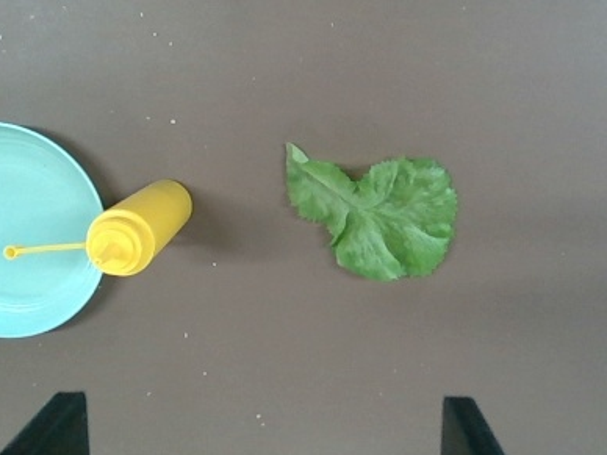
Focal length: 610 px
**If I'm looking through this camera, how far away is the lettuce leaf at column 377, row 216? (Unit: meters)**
0.541 meters

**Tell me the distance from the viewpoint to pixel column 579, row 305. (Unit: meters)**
0.563 meters

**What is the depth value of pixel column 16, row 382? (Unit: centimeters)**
60.3 centimeters

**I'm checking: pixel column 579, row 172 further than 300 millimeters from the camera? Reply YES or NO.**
YES

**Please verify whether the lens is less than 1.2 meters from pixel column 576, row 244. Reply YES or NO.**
YES

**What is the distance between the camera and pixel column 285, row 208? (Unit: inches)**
21.8 inches

